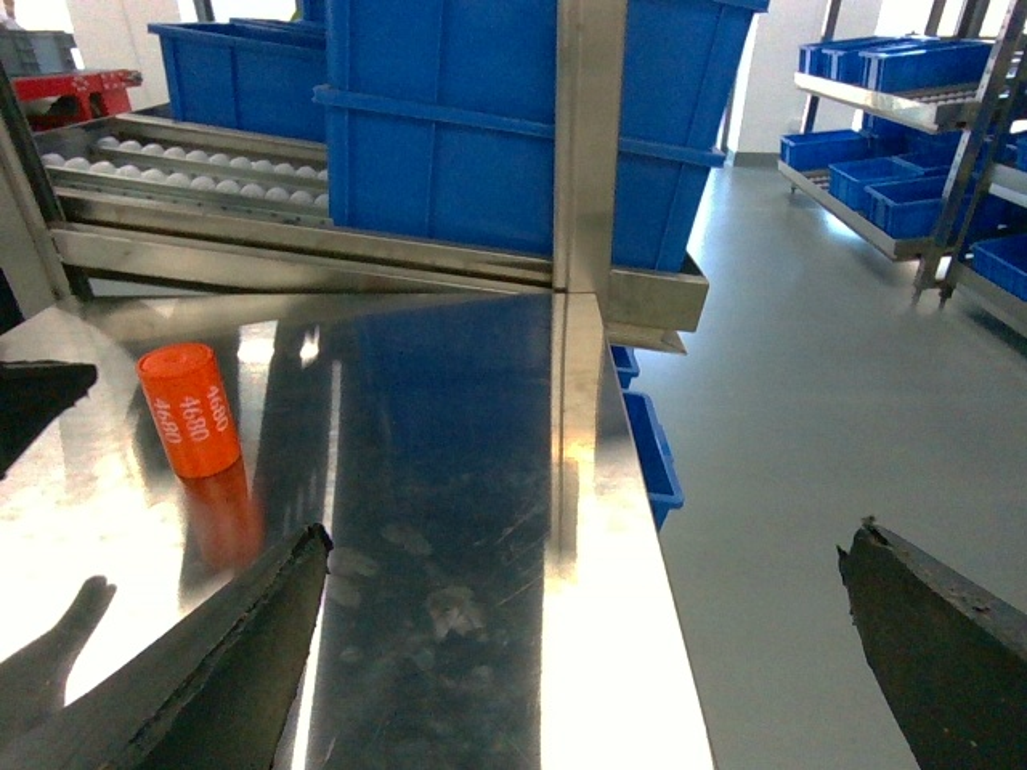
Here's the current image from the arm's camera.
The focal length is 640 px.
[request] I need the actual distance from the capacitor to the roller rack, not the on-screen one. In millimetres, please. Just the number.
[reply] 781
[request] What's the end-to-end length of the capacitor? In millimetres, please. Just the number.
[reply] 93
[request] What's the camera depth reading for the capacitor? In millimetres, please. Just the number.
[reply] 421
